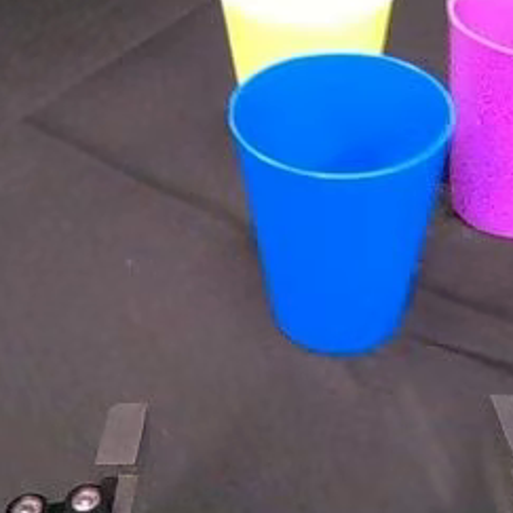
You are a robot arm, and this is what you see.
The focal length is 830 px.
The blue cup less wide than 3.6 centimeters? Return a boolean.
Answer:
False
From end to end, how long is the blue cup?
Answer:
9.1 centimeters.
What depth would a depth sensor at the camera report for the blue cup?
Answer:
27.4 centimeters.
